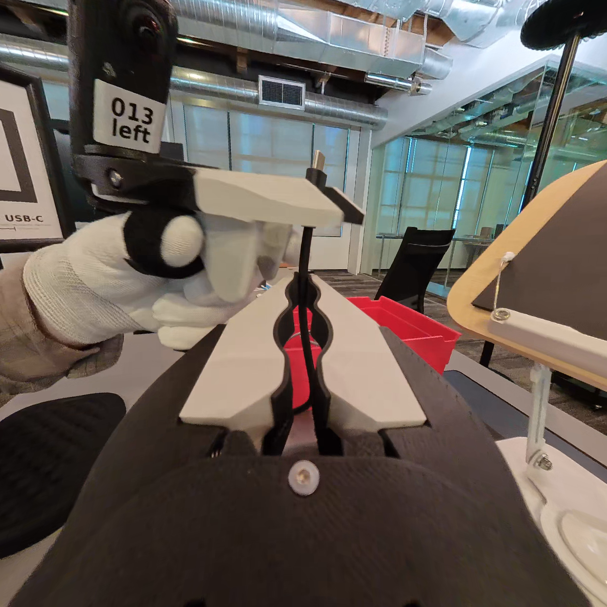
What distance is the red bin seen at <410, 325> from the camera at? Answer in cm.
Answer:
46.4 cm.
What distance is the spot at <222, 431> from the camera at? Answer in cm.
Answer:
6.2 cm.
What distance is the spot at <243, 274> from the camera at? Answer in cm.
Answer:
11.4 cm.
